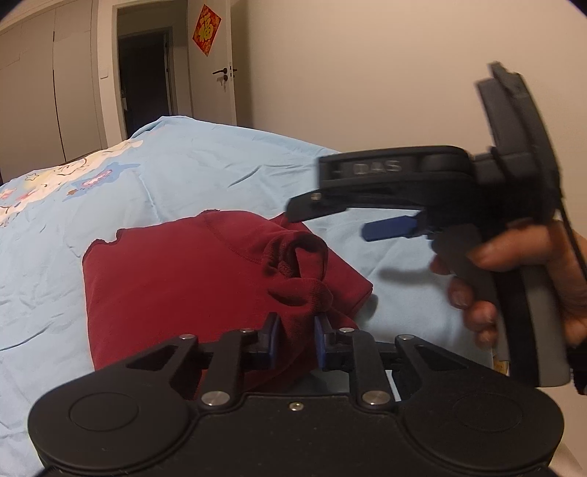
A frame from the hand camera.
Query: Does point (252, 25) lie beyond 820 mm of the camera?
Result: yes
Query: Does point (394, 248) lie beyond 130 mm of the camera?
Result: yes
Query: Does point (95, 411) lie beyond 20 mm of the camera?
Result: yes
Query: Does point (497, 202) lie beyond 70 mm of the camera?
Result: yes
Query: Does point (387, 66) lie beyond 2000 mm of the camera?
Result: no
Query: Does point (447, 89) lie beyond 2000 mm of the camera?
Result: no
